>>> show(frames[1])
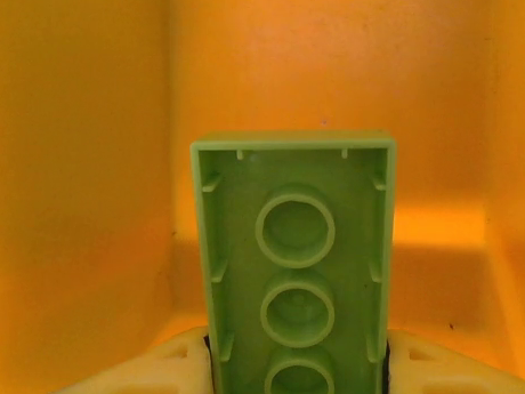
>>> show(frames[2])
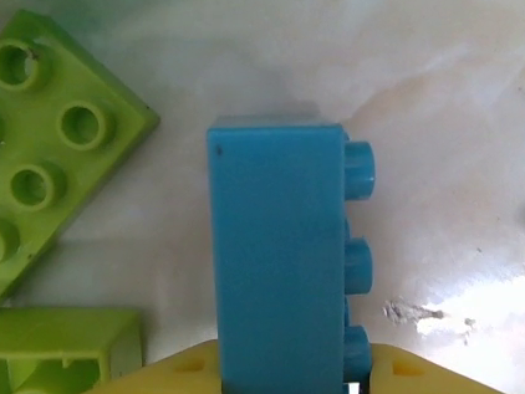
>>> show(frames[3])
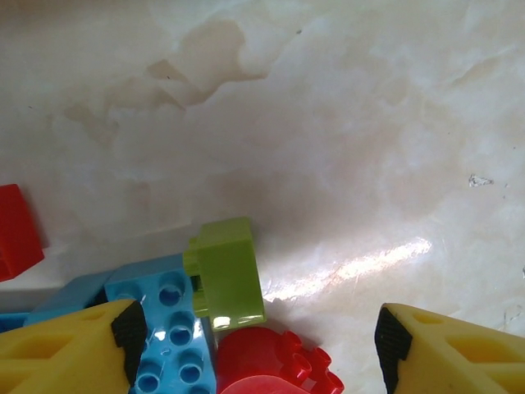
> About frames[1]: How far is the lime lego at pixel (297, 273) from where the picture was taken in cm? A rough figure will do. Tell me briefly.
Approximately 8 centimetres.
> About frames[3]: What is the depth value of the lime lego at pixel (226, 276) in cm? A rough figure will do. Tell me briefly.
11 centimetres.
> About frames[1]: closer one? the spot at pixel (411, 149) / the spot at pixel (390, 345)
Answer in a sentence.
The closer one is the spot at pixel (390, 345).
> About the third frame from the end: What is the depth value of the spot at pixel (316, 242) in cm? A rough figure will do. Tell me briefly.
8 centimetres, roughly.
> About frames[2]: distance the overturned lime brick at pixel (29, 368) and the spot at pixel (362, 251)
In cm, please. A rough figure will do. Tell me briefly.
Estimated: 7 centimetres.
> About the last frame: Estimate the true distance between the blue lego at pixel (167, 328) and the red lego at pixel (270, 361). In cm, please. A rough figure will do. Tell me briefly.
~4 centimetres
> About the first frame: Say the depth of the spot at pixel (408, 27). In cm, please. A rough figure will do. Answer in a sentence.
I'd estimate 13 centimetres.
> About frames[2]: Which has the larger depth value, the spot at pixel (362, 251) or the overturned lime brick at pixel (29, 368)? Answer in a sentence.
The overturned lime brick at pixel (29, 368) is further away.
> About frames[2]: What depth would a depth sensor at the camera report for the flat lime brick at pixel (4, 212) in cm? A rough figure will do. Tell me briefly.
About 10 centimetres.
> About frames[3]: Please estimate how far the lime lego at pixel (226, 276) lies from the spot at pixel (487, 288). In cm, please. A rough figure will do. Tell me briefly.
Best guess: 13 centimetres.
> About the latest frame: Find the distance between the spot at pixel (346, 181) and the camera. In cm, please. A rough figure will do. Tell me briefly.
Maybe 14 centimetres.
